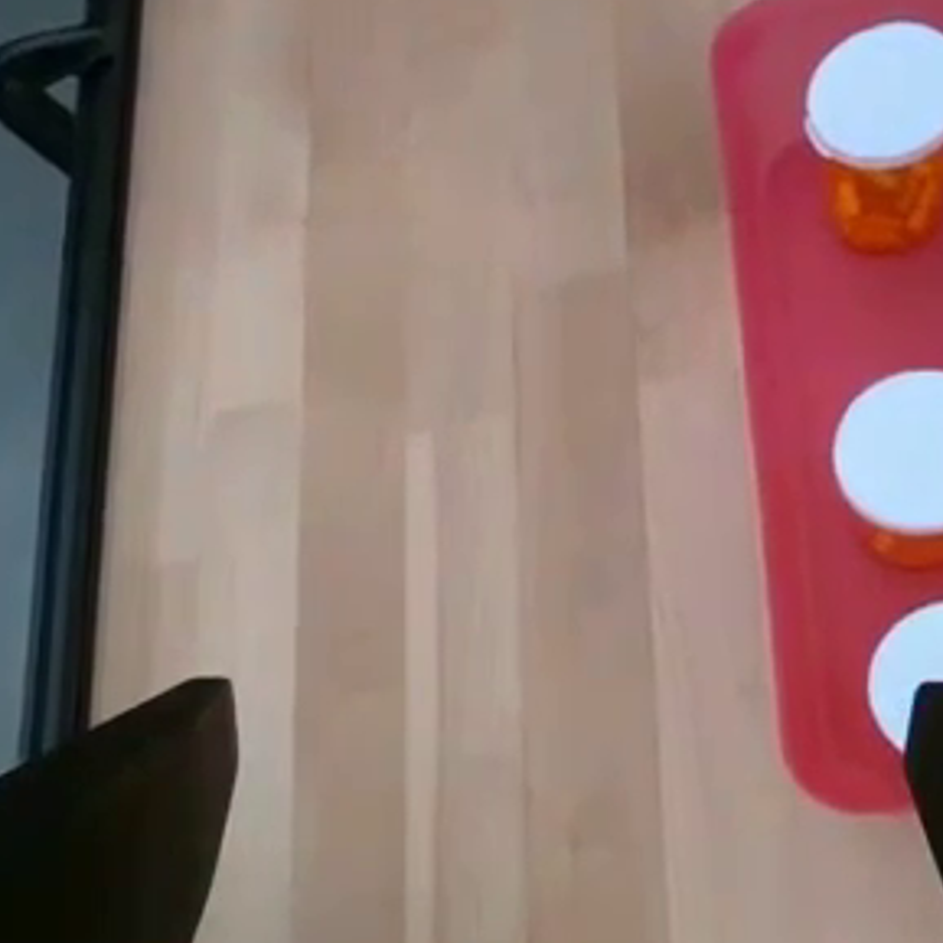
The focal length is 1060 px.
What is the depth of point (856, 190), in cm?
33.9
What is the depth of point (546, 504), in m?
0.39
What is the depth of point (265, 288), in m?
0.47
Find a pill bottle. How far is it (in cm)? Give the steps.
Position in the image: (892, 76)
Opposite edges: (887, 24), (887, 252)
Span in the image = 252 - 24 = 228 px
True span ≈ 7.4 cm
Depth = focal length · true span / span in the image = 1060 · 7.4 / 228 = 34.4 cm
